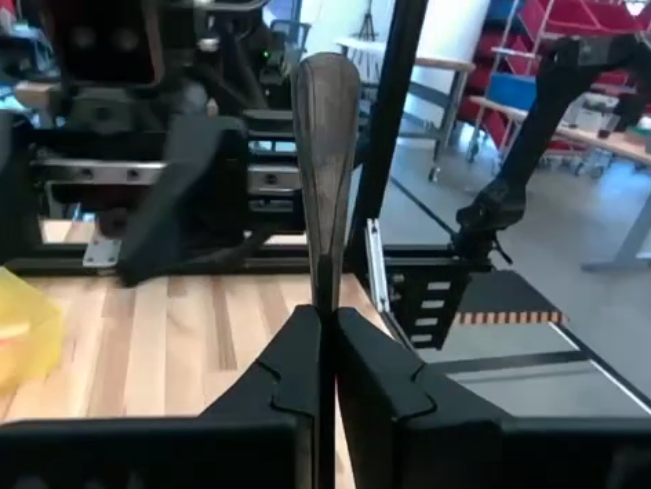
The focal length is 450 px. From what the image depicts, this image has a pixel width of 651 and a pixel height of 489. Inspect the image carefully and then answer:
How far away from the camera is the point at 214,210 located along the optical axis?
7.39 inches

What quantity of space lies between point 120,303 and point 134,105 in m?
0.489

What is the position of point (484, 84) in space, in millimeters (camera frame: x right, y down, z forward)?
(1580, -1594, 4631)

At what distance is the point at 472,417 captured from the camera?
0.059m

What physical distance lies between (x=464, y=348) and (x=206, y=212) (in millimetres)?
2033

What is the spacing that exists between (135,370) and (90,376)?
1.98 inches

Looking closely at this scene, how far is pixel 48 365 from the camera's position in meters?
0.485

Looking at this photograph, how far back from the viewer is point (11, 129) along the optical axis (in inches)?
6.38

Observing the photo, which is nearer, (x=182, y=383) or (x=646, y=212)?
(x=182, y=383)

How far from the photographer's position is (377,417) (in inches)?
2.72

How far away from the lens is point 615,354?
7.341 ft

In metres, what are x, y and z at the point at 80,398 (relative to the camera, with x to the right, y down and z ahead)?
(-0.267, 0.168, 0.460)

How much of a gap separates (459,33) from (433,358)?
3426mm

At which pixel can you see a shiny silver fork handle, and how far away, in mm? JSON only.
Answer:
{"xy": [324, 162], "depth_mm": 106}

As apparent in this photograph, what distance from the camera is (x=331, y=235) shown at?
10.5 cm

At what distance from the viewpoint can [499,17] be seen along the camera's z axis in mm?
4551

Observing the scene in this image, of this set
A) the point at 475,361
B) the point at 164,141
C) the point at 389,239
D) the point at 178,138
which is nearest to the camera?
the point at 178,138

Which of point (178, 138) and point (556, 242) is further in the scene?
point (556, 242)
